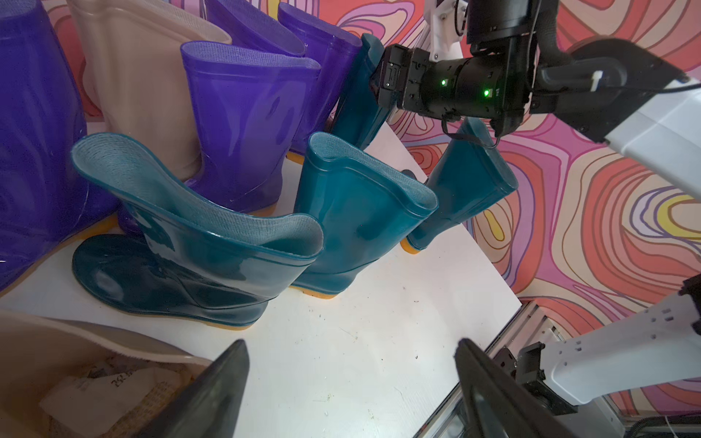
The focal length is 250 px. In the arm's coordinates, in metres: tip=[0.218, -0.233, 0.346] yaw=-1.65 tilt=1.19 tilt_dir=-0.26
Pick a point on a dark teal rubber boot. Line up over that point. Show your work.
Dark teal rubber boot: pixel (368, 204)
Where the gripper would land: (251, 407)
Error right in the image: about 0.064 m
Error up in the image: about 0.171 m
Image right, in the arm's axes = (cos(yaw), sin(yaw)) = (cos(-1.65), sin(-1.65)) = (-0.079, -0.997)
Image up, in the arm's axes = (-sin(yaw), cos(yaw)) = (0.997, -0.079)
Move = error right * image right + error up * image up = 0.064 * (-0.079, -0.997) + 0.171 * (0.997, -0.079) = (0.165, -0.077) m
Goal = tip + move = (0.218, -0.233) + (0.165, -0.077) = (0.383, -0.310) m
Distance to move = sqrt(0.165^2 + (-0.077)^2) = 0.182 m
Lined up already (within 0.02 m)? 0.182 >= 0.02, so no
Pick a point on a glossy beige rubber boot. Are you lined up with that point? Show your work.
Glossy beige rubber boot: pixel (132, 34)
Where the gripper would land: (251, 407)
Error right in the image: about -0.227 m
Error up in the image: about 0.297 m
Image right, in the arm's axes = (cos(yaw), sin(yaw)) = (cos(-1.65), sin(-1.65)) = (-0.079, -0.997)
Image up, in the arm's axes = (-sin(yaw), cos(yaw)) = (0.997, -0.079)
Move = error right * image right + error up * image up = -0.227 * (-0.079, -0.997) + 0.297 * (0.997, -0.079) = (0.314, 0.203) m
Goal = tip + move = (0.218, -0.233) + (0.314, 0.203) = (0.532, -0.030) m
Distance to move = sqrt(0.314^2 + 0.203^2) = 0.374 m
Lined up (within 0.02 m)? 0.374 >= 0.02, so no
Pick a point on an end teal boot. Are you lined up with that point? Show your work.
End teal boot: pixel (473, 178)
Where the gripper would land: (251, 407)
Error right in the image: about 0.268 m
Error up in the image: about 0.291 m
Image right, in the arm's axes = (cos(yaw), sin(yaw)) = (cos(-1.65), sin(-1.65)) = (-0.079, -0.997)
Image up, in the arm's axes = (-sin(yaw), cos(yaw)) = (0.997, -0.079)
Move = error right * image right + error up * image up = 0.268 * (-0.079, -0.997) + 0.291 * (0.997, -0.079) = (0.269, -0.290) m
Goal = tip + move = (0.218, -0.233) + (0.269, -0.290) = (0.487, -0.523) m
Distance to move = sqrt(0.269^2 + (-0.290)^2) = 0.396 m
Lined up (within 0.02 m)? 0.396 >= 0.02, so no
